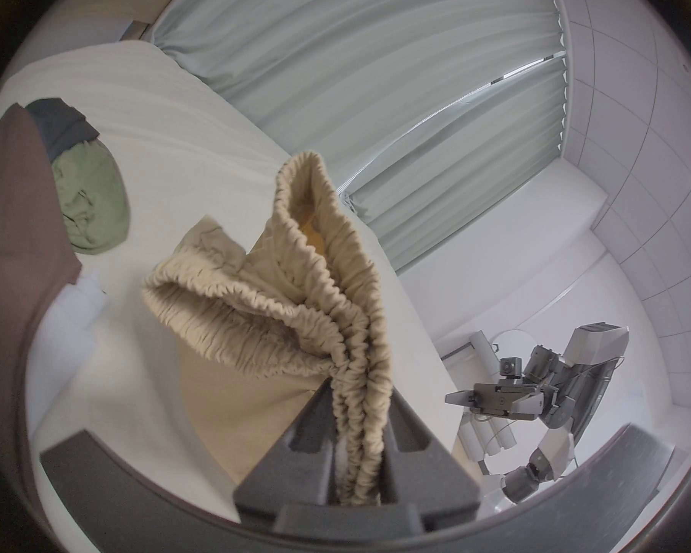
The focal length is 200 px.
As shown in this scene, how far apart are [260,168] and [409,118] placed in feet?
3.302

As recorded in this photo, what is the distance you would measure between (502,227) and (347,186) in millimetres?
1811

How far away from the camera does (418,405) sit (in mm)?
465

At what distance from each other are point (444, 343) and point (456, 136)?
6.928ft

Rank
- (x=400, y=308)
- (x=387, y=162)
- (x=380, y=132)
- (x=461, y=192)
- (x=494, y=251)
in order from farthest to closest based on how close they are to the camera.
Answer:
(x=494, y=251), (x=461, y=192), (x=387, y=162), (x=380, y=132), (x=400, y=308)

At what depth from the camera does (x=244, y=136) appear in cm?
57.7

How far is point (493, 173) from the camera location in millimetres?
1441

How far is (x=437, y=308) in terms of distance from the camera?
82.72 inches

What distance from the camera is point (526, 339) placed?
1814mm

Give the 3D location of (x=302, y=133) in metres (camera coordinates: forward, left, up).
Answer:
(0.928, 0.243, 0.780)

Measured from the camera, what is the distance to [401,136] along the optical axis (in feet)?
3.489

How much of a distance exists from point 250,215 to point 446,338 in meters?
2.401

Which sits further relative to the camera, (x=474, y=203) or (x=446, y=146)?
(x=474, y=203)

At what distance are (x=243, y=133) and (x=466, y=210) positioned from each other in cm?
200.1

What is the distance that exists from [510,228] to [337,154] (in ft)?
6.579

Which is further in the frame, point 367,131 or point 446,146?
point 446,146

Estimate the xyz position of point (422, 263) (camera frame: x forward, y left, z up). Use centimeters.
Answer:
(220.2, -89.1, 15.3)

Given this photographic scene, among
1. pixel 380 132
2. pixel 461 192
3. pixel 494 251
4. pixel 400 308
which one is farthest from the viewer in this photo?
pixel 494 251

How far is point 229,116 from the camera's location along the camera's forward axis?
22.54 inches

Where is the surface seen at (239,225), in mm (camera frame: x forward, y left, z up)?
(326, 190, 91)

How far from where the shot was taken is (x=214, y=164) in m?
0.348

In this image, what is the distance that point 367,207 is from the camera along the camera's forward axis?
146.9 centimetres
